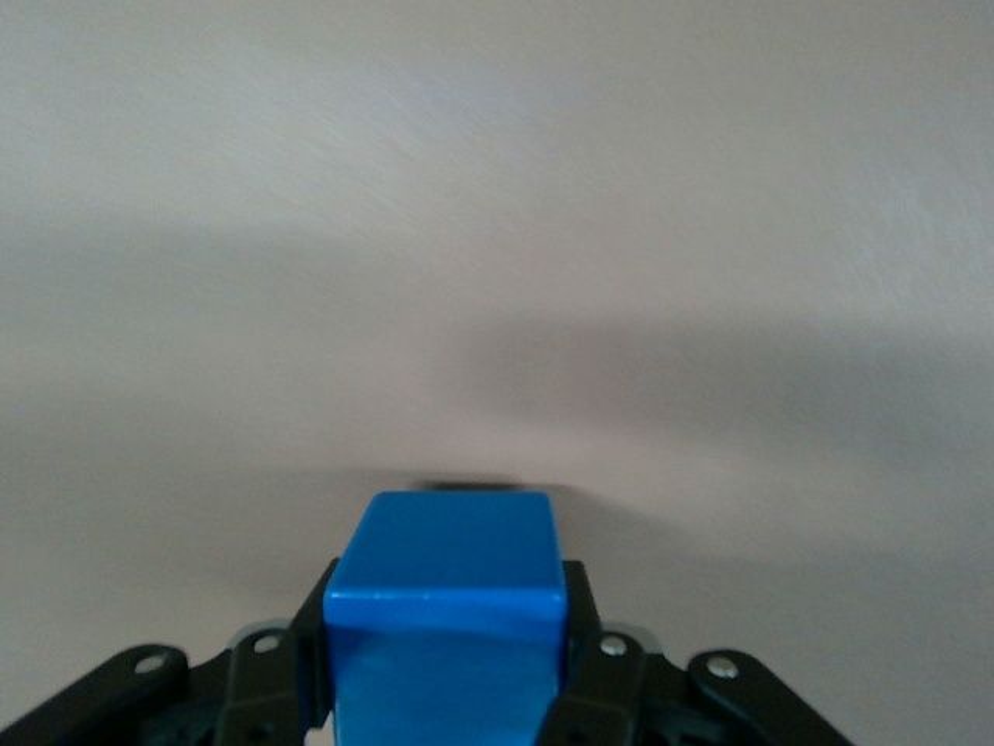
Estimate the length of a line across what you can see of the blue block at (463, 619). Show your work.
Actual size ≈ 4.9 cm
Endpoints: (325, 619), (564, 619)
Size in pixels = 564 - 325 = 239 px
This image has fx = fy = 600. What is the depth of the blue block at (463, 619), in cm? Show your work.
Distance = focal length * actual size / size in pixels = 600 * 4.9 / 239 = 12.3 cm
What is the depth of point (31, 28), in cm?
16.6
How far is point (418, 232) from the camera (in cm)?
16.8
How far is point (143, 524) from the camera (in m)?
0.197
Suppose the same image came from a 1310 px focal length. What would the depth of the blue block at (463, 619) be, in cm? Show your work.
Distance = focal length * actual size / size in pixels = 1310 * 4.9 / 239 = 26.9 cm
